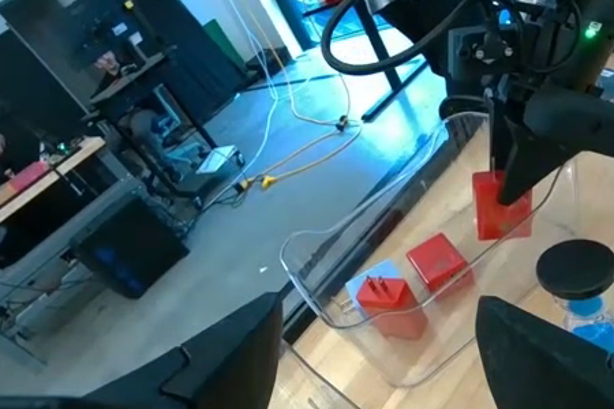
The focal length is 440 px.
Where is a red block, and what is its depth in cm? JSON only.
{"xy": [385, 295], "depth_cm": 40.4}
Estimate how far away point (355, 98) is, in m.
3.45
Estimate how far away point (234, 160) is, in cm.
349.9
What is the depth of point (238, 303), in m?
2.13
